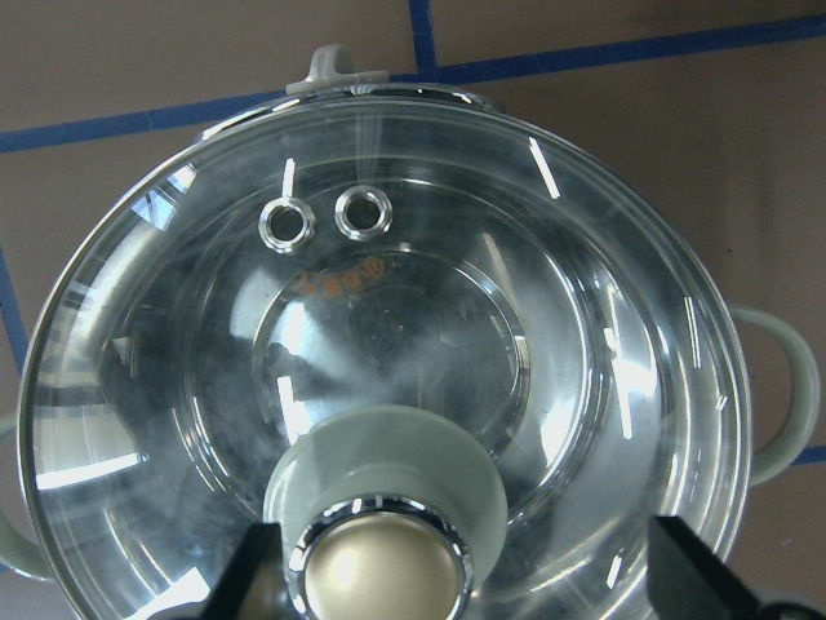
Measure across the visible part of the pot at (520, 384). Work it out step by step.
Physical size ≈ 24.9 cm
Opposite edges: (36, 332), (799, 336)
Size in the image = √((799 − 36)² + (336 − 332)²) = 763 px
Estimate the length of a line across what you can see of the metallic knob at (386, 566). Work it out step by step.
Physical size ≈ 3.6 cm
Opposite edges: (306, 566), (458, 566)
Size in the image = 458 − 306 = 152 px
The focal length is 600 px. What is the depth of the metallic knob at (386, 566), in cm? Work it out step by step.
Depth = focal length × physical size / size in the image = 600 × 3.6 / 152 = 14.2 cm
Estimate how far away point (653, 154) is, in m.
0.309
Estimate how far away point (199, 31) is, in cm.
29.3
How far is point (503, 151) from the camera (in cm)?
18.4
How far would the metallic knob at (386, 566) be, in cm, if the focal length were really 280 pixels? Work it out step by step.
Depth = focal length × physical size / size in the image = 280 × 3.6 / 152 = 6.6 cm
